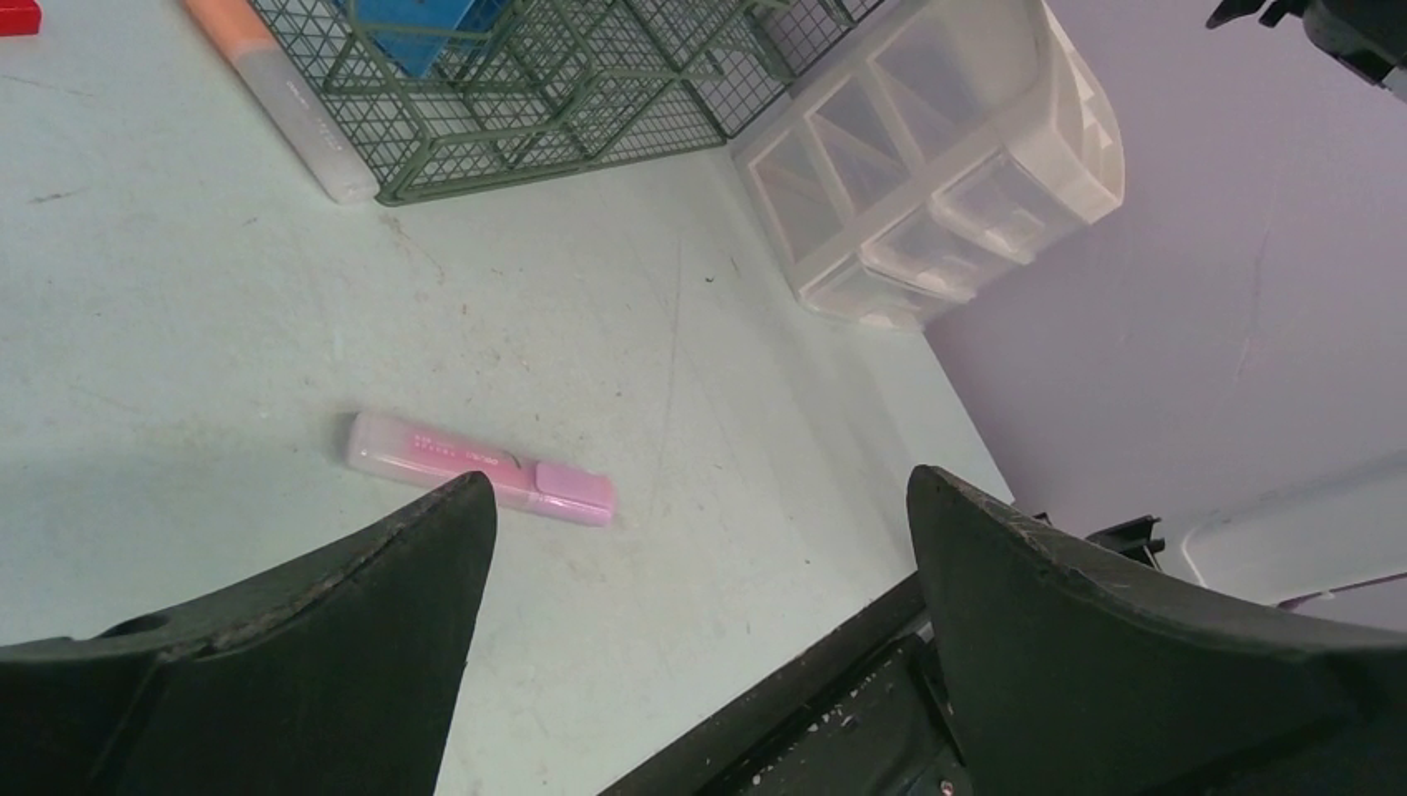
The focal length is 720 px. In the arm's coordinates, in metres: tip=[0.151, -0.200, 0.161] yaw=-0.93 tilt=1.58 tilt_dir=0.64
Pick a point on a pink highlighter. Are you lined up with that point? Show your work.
Pink highlighter: at (402, 451)
Where the gripper would land, going straight down: (375, 679)
Error right in the image ≈ -0.018 m, after correcting for the viewing angle (in raw pixels, the point is right of the landing spot)
Error up in the image ≈ 0.077 m
Image right, in the arm's axes = (cos(yaw), sin(yaw)) = (cos(-0.93), sin(-0.93)) = (0.598, -0.802)
Image up, in the arm's axes = (-sin(yaw), cos(yaw)) = (0.802, 0.598)
Move = error right × image right + error up × image up = -0.018 × (0.598, -0.802) + 0.077 × (0.802, 0.598) = (0.051, 0.060) m
Goal = tip + move = (0.151, -0.200) + (0.051, 0.060) = (0.202, -0.140) m
Distance to move = √(0.051² + 0.060²) = 0.079 m
Lined up (within 0.02 m)? 0.079 ≥ 0.02, so no
